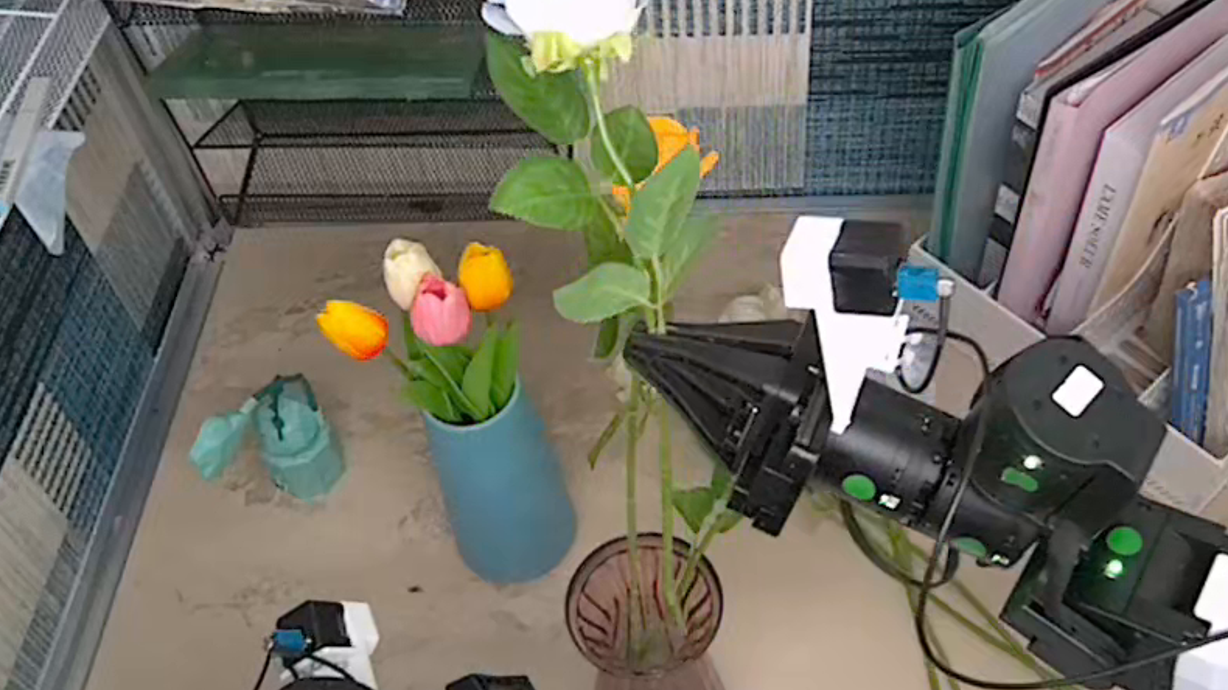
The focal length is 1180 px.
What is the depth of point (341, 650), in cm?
67.6
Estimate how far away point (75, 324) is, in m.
1.033
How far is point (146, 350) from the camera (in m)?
1.166
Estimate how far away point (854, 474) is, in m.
0.532
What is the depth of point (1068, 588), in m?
0.524
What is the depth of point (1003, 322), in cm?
102.7
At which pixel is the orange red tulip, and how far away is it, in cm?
(361, 331), 74.3 cm
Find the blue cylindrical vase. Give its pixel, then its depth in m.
(496, 463), 0.813 m
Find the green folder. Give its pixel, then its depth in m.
(966, 195), 1.010 m
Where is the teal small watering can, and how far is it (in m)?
(282, 432), 0.955 m
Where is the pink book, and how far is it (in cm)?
(1054, 199), 93.4 cm
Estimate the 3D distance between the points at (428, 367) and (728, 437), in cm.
29.3
